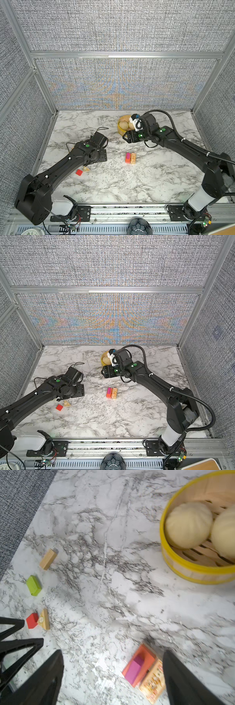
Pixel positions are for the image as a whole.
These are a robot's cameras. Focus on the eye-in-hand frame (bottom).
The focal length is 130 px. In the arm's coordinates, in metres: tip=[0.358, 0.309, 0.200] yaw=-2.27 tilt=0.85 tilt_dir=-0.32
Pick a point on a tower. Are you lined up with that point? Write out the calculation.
Tower: pixel (146, 668)
Going straight down, the gripper lands at: (148, 638)
Gap right in the picture ≈ -0.003 m
Gap up in the picture ≈ -0.042 m
Picture right, in the arm's axes = (cos(yaw), sin(yaw)) = (cos(-2.27), sin(-2.27)) = (-0.644, -0.765)
Picture up, in the arm's axes = (-sin(yaw), cos(yaw)) = (0.765, -0.644)
Move = gap right · picture right + gap up · picture up = -0.003 · (-0.644, -0.765) + (-0.042) · (0.765, -0.644) = (-0.030, 0.029) m
Goal = tip + move = (0.358, 0.309) + (-0.030, 0.029) = (0.328, 0.338) m
Length of the move = √((-0.030)² + 0.029²) = 0.042 m
Lined up (within 0.02 m)? 0.042 ≥ 0.02, so no
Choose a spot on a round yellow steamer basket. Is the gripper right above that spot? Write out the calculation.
Round yellow steamer basket: pixel (195, 575)
Going straight down, the gripper lands at: (148, 638)
Gap right in the picture ≈ 0.091 m
Gap up in the picture ≈ 0.096 m
Picture right, in the arm's axes = (cos(yaw), sin(yaw)) = (cos(-2.27), sin(-2.27)) = (-0.644, -0.765)
Picture up, in the arm's axes = (-sin(yaw), cos(yaw)) = (0.765, -0.644)
Move = gap right · picture right + gap up · picture up = 0.091 · (-0.644, -0.765) + 0.096 · (0.765, -0.644) = (0.015, -0.131) m
Goal = tip + move = (0.358, 0.309) + (0.015, -0.131) = (0.373, 0.178) m
Length of the move = √(0.015² + (-0.131)²) = 0.132 m
Lined up (within 0.02 m)? 0.132 ≥ 0.02, so no
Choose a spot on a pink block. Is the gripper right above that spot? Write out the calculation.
Pink block: pixel (134, 668)
Going straight down, the gripper lands at: (148, 638)
Gap right in the picture ≈ -0.020 m
Gap up in the picture ≈ -0.039 m
Picture right, in the arm's axes = (cos(yaw), sin(yaw)) = (cos(-2.27), sin(-2.27)) = (-0.644, -0.765)
Picture up, in the arm's axes = (-sin(yaw), cos(yaw)) = (0.765, -0.644)
Move = gap right · picture right + gap up · picture up = -0.020 · (-0.644, -0.765) + (-0.039) · (0.765, -0.644) = (-0.017, 0.040) m
Goal = tip + move = (0.358, 0.309) + (-0.017, 0.040) = (0.341, 0.349) m
Length of the move = √((-0.017)² + 0.040²) = 0.043 m
Lined up (within 0.02 m)? 0.043 ≥ 0.02, so no
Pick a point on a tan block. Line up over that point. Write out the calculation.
Tan block: pixel (48, 559)
Going straight down, the gripper lands at: (148, 638)
Gap right in the picture ≈ -0.280 m
Gap up in the picture ≈ 0.207 m
Picture right, in the arm's axes = (cos(yaw), sin(yaw)) = (cos(-2.27), sin(-2.27)) = (-0.644, -0.765)
Picture up, in the arm's axes = (-sin(yaw), cos(yaw)) = (0.765, -0.644)
Move = gap right · picture right + gap up · picture up = -0.280 · (-0.644, -0.765) + 0.207 · (0.765, -0.644) = (0.339, 0.081) m
Goal = tip + move = (0.358, 0.309) + (0.339, 0.081) = (0.697, 0.390) m
Length of the move = √(0.339² + 0.081²) = 0.349 m
Lined up before moving (within 0.02 m)? 0.349 ≥ 0.02, so no
